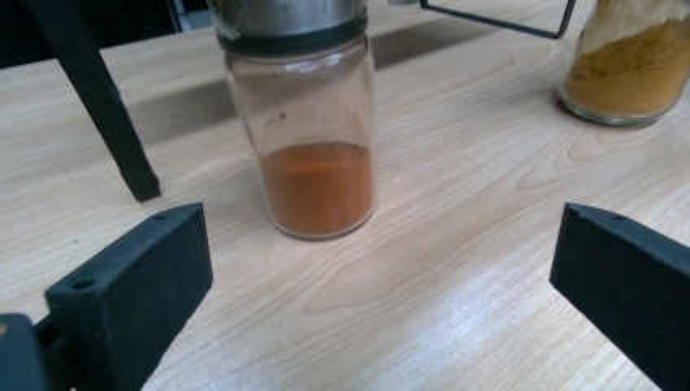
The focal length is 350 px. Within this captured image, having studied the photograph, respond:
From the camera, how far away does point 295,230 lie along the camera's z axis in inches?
6.13

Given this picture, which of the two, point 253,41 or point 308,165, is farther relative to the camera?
point 308,165

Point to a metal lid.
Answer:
(292, 15)

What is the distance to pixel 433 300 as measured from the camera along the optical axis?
5.24 inches

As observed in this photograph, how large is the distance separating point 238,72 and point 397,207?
9.5cm

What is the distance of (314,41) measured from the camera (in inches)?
4.20

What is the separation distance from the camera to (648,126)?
0.707 feet

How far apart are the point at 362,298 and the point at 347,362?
2.5cm

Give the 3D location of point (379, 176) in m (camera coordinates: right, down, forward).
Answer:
(0.020, -0.010, 0.191)

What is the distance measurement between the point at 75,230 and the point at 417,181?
0.173 meters

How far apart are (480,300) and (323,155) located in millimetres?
80

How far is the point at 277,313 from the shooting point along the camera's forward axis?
5.19 inches

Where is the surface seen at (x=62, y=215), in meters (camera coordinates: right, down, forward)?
(-0.145, 0.011, 0.180)

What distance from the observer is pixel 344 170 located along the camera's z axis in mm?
139

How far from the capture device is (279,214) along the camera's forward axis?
155mm

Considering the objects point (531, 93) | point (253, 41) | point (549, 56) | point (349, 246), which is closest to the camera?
point (253, 41)

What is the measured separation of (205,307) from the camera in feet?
0.443

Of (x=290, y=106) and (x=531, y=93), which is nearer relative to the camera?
(x=290, y=106)
